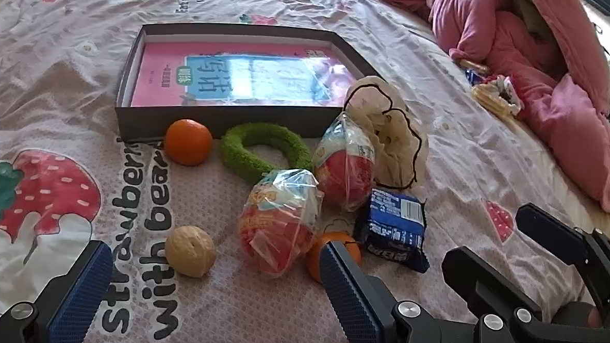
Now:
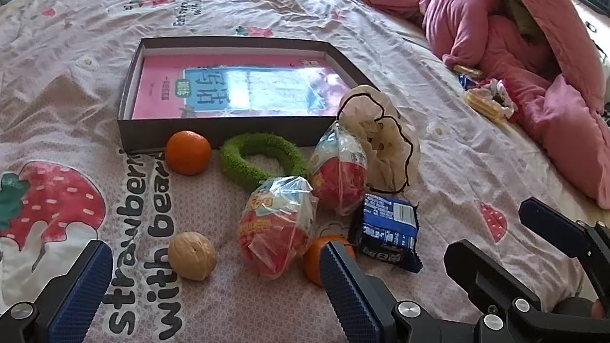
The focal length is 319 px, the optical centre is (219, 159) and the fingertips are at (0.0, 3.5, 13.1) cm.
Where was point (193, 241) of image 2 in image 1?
[191, 235]
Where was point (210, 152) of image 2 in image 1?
[211, 142]
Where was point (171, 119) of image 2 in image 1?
[172, 107]
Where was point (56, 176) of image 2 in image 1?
[51, 165]
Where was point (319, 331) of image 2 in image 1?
[322, 333]
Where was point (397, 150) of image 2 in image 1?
[404, 144]
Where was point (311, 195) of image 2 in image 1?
[316, 190]
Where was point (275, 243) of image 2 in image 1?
[278, 239]
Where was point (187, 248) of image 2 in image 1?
[185, 243]
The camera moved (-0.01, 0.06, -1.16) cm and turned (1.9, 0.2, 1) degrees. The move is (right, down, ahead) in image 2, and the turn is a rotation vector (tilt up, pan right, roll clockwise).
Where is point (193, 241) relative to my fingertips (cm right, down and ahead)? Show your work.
In image 1: (191, 235)
Lens distortion: small
Corrected for the turn = (191, 235) rotated by (-1.9, -0.2, -1) degrees = (191, 247)
Parallax in y = 247 - 241 = 6 px, too small to triangulate
Depth by eye: about 20.6 cm
Right of the camera = (x - centre x) * depth / focal length = (193 - 219) * 20.6 / 319 = -1.7 cm
Down from the camera = (y - centre y) * depth / focal length = (241 - 159) * 20.6 / 319 = 5.3 cm
Offset = (right, down, depth) - fingertips = (-1.7, 5.3, 20.6) - (0.0, 3.5, 13.1) = (-1.7, 1.8, 7.5) cm
Would the fingertips close on that exact spot? no
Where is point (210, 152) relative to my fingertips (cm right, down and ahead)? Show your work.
In image 1: (211, 142)
Lens distortion: small
Corrected for the turn = (211, 142) rotated by (-1.9, -0.2, -1) degrees = (210, 153)
Parallax in y = 153 - 152 = 1 px, too small to triangulate
Depth by eye: about 27.8 cm
Right of the camera = (x - centre x) * depth / focal length = (210 - 219) * 27.8 / 319 = -0.8 cm
Down from the camera = (y - centre y) * depth / focal length = (152 - 159) * 27.8 / 319 = -0.6 cm
Offset = (right, down, depth) - fingertips = (-0.8, -0.6, 27.8) - (0.0, 3.5, 13.1) = (-0.8, -4.1, 14.7) cm
Would the fingertips close on that exact spot? no
